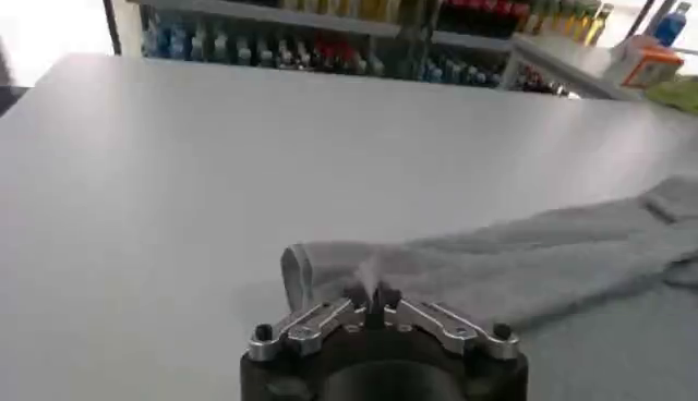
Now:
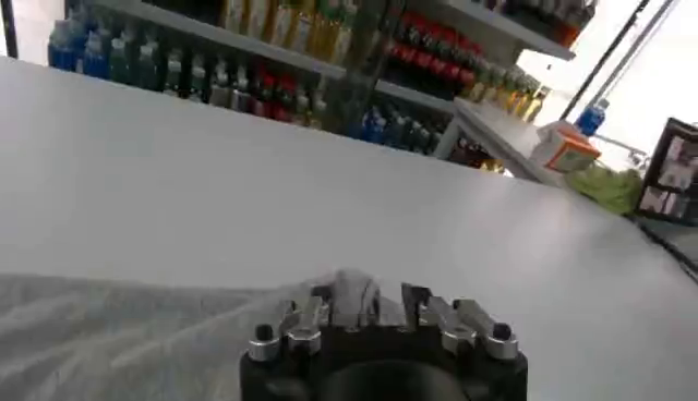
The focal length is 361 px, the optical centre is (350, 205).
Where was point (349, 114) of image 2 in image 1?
[407, 72]
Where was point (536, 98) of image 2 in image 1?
[597, 18]
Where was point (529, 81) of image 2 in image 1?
[588, 2]
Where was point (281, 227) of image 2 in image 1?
[423, 156]
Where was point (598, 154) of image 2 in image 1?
[680, 62]
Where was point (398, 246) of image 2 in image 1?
[515, 162]
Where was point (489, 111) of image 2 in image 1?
[551, 41]
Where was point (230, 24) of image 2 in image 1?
[289, 3]
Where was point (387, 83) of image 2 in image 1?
[441, 33]
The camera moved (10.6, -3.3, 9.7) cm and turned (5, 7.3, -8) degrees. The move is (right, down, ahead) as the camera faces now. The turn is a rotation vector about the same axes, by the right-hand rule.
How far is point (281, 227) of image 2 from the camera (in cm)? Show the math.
In image 1: (423, 156)
Lens distortion: small
With the camera's turn undone = (423, 156) rotated by (-5, -7.3, 8) degrees = (380, 196)
Disparity in x = 380 - 281 = 99 px
Pixels from centre = 380 - 350 = 30 px
Depth = (focal length · move right - pixels from centre · move ahead) / disparity = (361 · 10.6 - 30 · 9.7) / 99 = (3826.6 - 291) / 99 = 3535.6 / 99 = 35.7 cm
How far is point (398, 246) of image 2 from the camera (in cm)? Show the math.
In image 1: (515, 162)
Lens distortion: small
With the camera's turn undone = (515, 162) rotated by (-5, -7.3, 8) degrees = (464, 214)
Disparity in x = 464 - 398 = 66 px
Pixels from centre = 464 - 350 = 114 px
Depth = (focal length · move right - pixels from centre · move ahead) / disparity = (361 · 10.6 - 114 · 9.7) / 66 = (3826.6 - 1105.8) / 66 = 2720.8 / 66 = 41.2 cm
